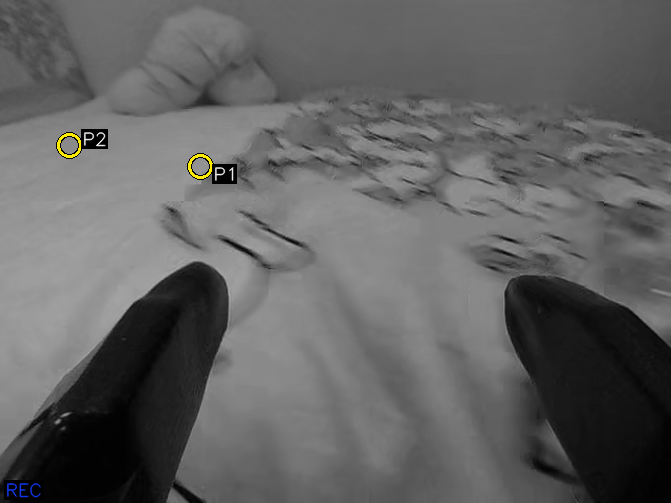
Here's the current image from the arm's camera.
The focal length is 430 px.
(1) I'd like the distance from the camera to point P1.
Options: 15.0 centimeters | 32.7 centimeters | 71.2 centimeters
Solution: 71.2 centimeters
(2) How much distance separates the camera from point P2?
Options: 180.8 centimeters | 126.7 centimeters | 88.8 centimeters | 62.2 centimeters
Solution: 88.8 centimeters
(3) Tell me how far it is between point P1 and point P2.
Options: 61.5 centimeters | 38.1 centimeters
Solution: 38.1 centimeters
